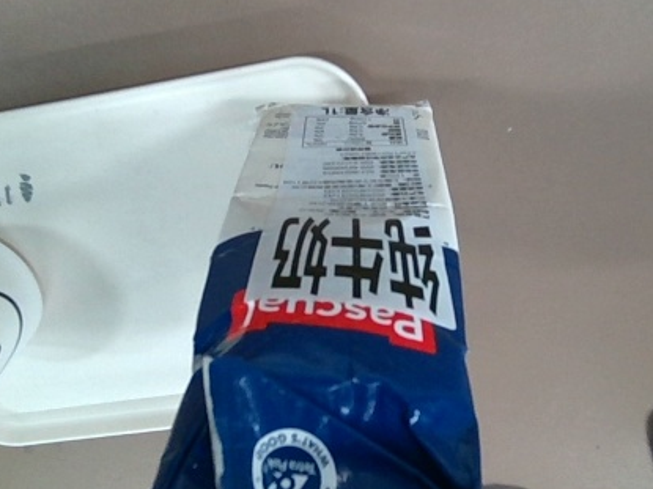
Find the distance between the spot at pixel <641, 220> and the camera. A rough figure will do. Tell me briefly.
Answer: The spot at pixel <641, 220> sits about 324 mm away.
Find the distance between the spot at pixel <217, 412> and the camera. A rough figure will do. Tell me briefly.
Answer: The spot at pixel <217, 412> sits about 109 mm away.
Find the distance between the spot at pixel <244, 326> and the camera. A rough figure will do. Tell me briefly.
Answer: The spot at pixel <244, 326> sits about 123 mm away.
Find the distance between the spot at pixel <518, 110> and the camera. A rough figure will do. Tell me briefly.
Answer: The spot at pixel <518, 110> sits about 300 mm away.
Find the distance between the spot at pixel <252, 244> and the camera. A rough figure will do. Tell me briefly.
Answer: The spot at pixel <252, 244> sits about 152 mm away.
